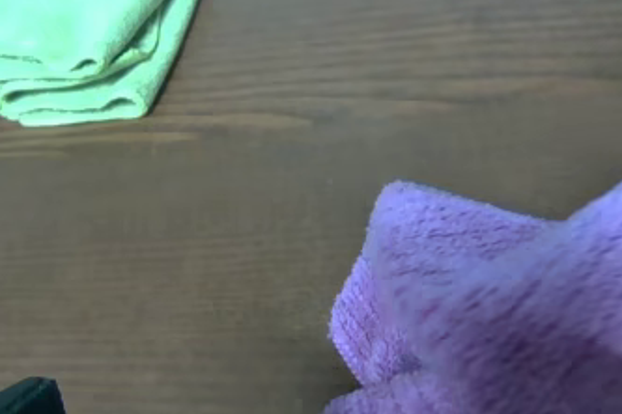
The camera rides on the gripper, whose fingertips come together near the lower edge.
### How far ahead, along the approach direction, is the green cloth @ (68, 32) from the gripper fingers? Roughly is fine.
29 centimeters more.

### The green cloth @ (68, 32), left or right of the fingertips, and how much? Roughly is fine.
Roughly 16 centimeters left.

